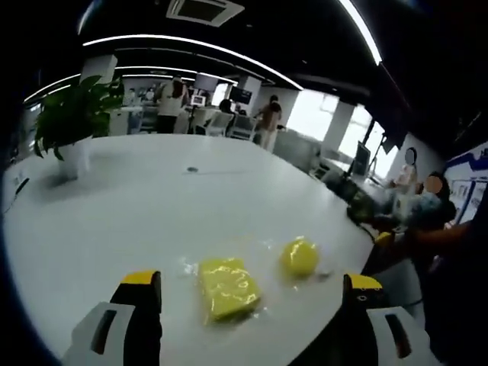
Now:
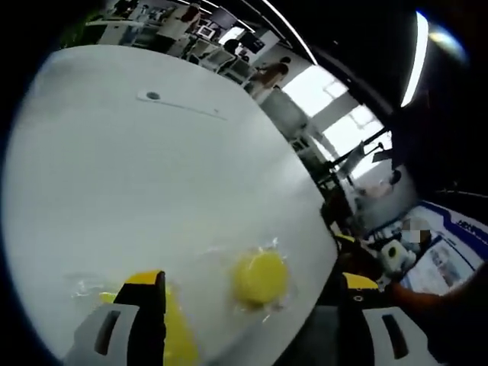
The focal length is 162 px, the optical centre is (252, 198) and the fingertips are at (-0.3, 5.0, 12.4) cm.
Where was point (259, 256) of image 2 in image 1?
[299, 243]
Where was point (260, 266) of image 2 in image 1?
[301, 249]
